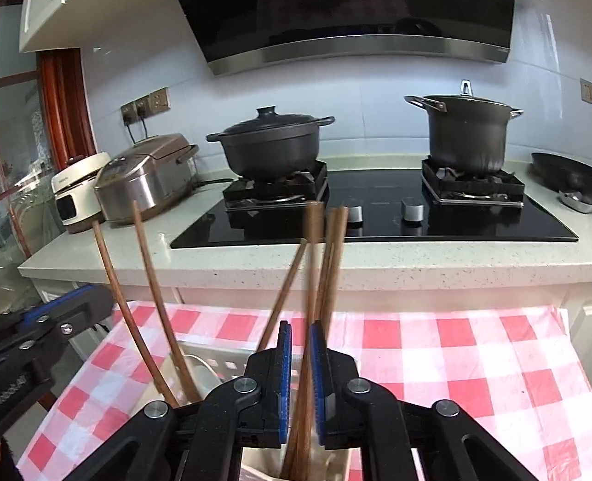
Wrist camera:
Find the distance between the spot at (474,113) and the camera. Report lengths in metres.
Approximately 0.436 m.
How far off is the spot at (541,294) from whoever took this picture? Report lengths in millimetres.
The camera is 335 mm from the spot at (541,294).
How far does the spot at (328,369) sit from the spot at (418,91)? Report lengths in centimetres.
It's about 91.5 cm.
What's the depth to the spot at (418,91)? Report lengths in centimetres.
That's 74.2 cm.
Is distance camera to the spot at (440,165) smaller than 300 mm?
no
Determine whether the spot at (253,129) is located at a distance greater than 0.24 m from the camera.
yes
